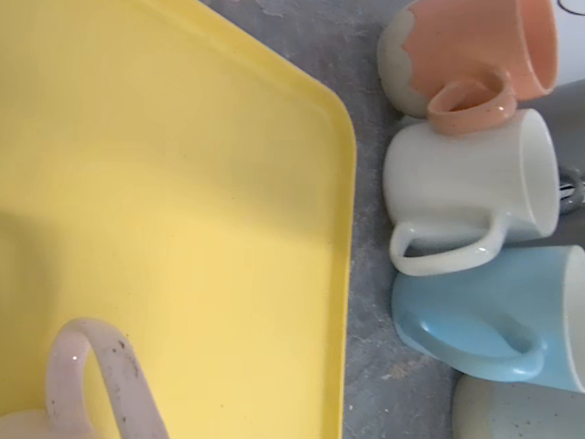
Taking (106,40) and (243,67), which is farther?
(243,67)

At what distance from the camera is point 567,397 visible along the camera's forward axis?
409mm

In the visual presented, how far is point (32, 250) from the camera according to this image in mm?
153

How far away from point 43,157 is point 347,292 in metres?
0.203

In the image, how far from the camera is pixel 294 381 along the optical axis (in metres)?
0.275

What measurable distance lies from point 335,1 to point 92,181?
0.800 feet

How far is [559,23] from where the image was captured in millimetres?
628

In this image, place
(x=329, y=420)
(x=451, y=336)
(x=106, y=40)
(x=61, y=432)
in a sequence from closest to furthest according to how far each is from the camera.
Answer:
(x=61, y=432) < (x=106, y=40) < (x=329, y=420) < (x=451, y=336)

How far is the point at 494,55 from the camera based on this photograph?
1.113 feet

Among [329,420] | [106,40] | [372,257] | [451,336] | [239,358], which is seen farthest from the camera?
[372,257]

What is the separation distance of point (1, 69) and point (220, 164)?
11.7 centimetres

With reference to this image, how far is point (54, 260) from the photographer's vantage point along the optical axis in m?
0.160

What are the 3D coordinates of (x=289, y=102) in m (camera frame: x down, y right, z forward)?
(-0.067, -0.005, 0.287)

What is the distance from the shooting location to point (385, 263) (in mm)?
378

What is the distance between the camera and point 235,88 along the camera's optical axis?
0.818ft

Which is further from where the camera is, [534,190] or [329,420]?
[534,190]

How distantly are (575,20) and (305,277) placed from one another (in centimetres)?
51.0

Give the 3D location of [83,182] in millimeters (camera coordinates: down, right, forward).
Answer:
(-14, -86, 172)

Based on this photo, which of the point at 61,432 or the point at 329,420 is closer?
the point at 61,432

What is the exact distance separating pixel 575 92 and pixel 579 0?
0.204 meters

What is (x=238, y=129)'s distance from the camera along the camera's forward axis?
249 millimetres

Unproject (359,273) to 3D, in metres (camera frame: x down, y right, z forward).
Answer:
(0.036, 0.042, 0.348)

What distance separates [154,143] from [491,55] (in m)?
0.241
